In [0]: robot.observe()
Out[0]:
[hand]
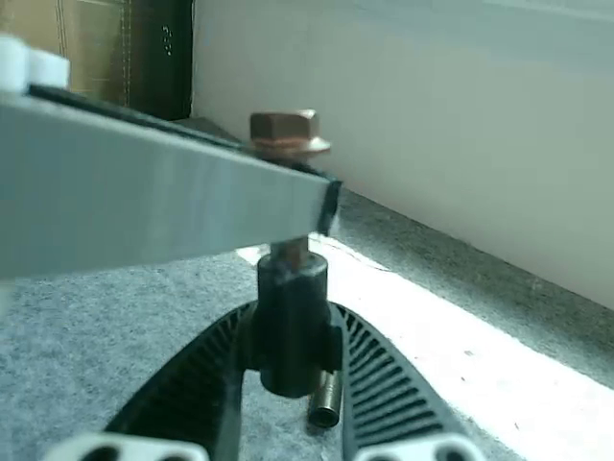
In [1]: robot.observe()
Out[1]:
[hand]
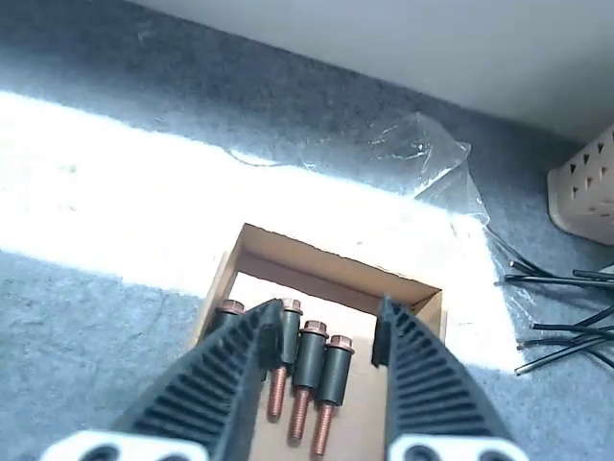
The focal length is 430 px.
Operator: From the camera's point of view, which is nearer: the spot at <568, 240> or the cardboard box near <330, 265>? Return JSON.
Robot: {"estimate": "cardboard box near <330, 265>"}
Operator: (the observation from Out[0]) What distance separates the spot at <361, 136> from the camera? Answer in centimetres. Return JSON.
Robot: {"estimate_cm": 56.1}
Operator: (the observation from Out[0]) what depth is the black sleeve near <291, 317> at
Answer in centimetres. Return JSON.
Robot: {"estimate_cm": 10.6}
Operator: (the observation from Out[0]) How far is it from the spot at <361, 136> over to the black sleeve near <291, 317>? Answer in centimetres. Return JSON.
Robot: {"estimate_cm": 48.1}
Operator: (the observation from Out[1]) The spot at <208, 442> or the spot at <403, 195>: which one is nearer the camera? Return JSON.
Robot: {"estimate": "spot at <208, 442>"}
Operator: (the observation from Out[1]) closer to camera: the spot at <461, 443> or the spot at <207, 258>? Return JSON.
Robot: {"estimate": "spot at <461, 443>"}
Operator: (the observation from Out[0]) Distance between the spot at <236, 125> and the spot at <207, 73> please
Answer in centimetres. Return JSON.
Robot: {"estimate_cm": 10.1}
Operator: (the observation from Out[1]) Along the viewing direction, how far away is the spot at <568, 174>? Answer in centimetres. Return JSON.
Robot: {"estimate_cm": 41.3}
